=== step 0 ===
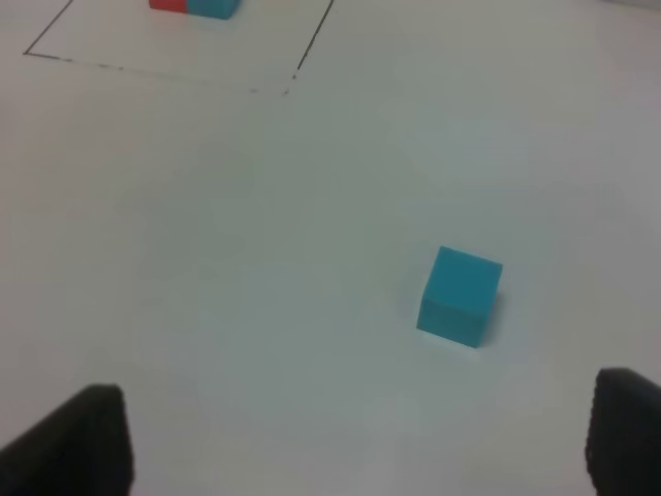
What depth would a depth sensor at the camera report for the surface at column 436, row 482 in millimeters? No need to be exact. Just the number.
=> 367
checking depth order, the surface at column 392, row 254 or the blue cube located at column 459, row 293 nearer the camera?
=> blue cube located at column 459, row 293
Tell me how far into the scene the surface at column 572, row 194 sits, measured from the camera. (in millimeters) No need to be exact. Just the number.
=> 516
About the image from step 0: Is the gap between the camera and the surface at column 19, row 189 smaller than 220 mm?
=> No.
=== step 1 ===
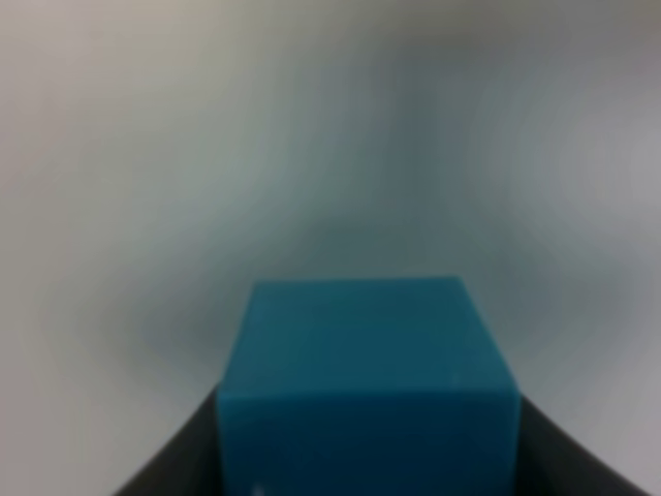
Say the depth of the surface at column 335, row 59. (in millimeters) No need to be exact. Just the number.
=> 179
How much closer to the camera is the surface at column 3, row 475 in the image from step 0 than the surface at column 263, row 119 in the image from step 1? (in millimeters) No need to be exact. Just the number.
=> 96
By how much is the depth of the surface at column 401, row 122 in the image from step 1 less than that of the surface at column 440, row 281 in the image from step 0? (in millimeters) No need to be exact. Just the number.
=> 215
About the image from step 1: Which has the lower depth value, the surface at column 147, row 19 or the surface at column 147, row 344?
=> surface at column 147, row 19
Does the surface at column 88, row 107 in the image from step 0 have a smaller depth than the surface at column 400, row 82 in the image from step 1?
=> No.
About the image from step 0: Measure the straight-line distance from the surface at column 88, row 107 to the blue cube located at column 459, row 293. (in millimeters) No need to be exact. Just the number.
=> 388
